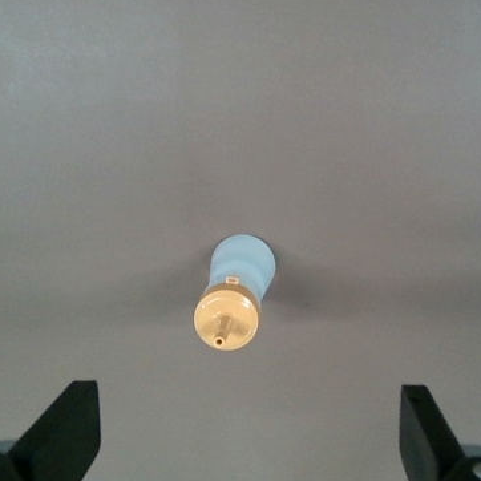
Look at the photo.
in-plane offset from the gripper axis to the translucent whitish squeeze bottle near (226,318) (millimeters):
36 left; 57 down
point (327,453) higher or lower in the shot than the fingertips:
lower
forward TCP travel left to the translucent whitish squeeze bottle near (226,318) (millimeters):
243
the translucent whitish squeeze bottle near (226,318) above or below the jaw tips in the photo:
above
